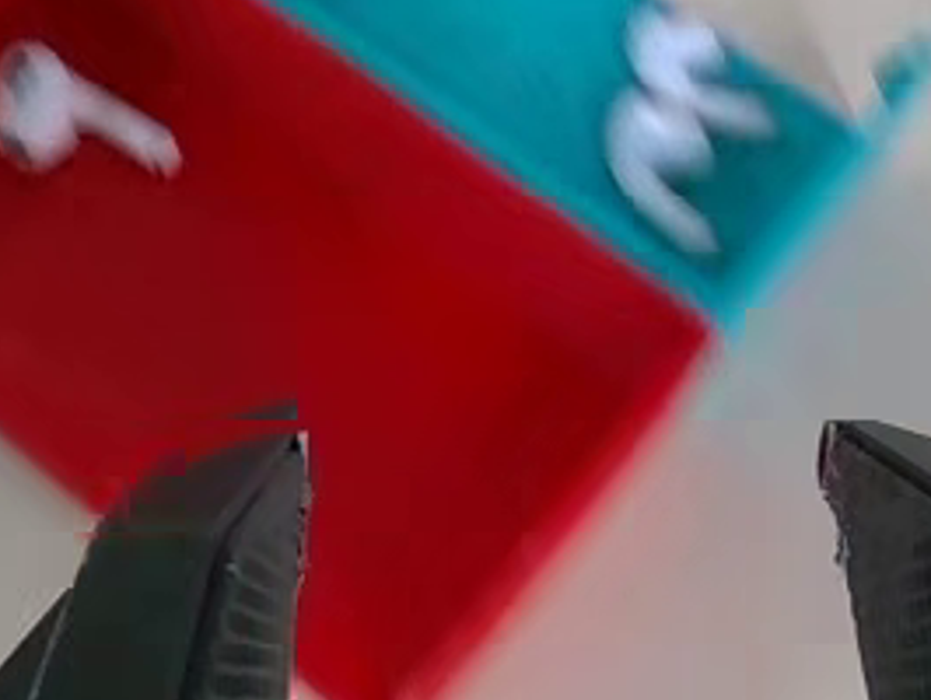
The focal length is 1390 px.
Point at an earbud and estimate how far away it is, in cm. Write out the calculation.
Pixel: (43, 103)
Edge pixels: (52, 166), (103, 91)
Apparent span = √((103 - 52)² + (166 - 91)²) = 91 px
Actual span ≈ 1.6 cm
Depth = focal length · actual span / apparent span = 1390 · 1.6 / 91 = 24.4 cm
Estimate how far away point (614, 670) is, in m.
0.208
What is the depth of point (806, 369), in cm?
24.9
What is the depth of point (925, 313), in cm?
25.9
